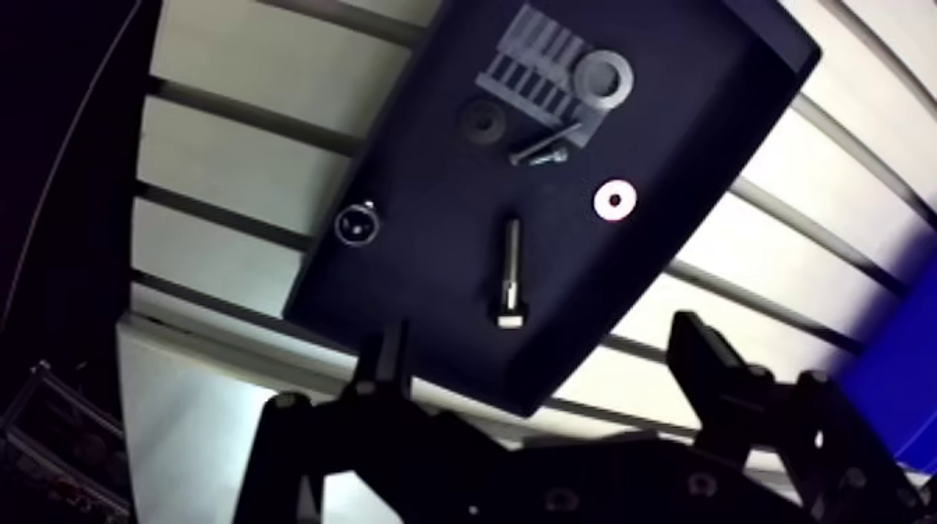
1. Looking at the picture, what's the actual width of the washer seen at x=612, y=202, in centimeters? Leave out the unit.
1.9
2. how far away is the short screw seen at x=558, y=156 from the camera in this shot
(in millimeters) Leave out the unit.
197
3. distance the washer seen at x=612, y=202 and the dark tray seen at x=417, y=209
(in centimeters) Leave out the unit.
8.1
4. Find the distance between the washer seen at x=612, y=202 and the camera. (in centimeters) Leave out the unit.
21.5
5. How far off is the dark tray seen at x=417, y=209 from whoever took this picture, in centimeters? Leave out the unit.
21.6
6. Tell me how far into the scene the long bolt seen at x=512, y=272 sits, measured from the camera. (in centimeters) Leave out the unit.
22.0
